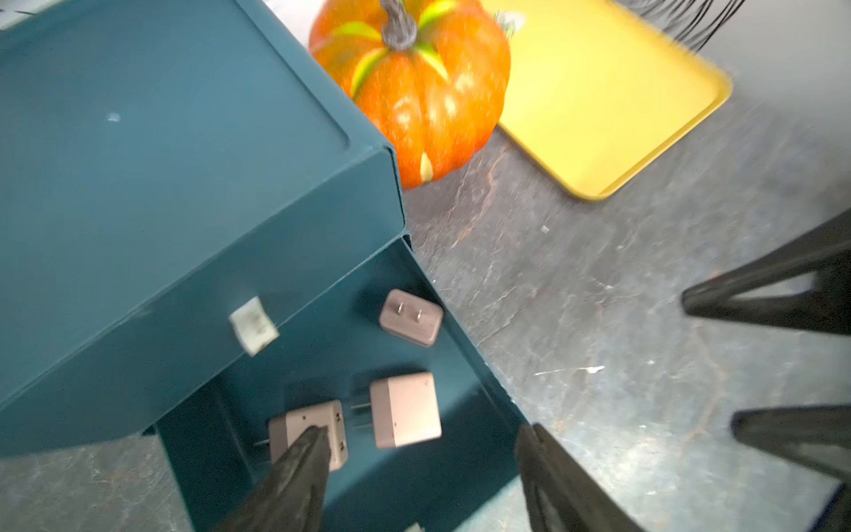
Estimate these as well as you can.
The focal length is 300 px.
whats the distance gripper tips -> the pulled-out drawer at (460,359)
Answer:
Approx. 14.4 cm.
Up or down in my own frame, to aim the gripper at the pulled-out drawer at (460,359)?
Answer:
Down.
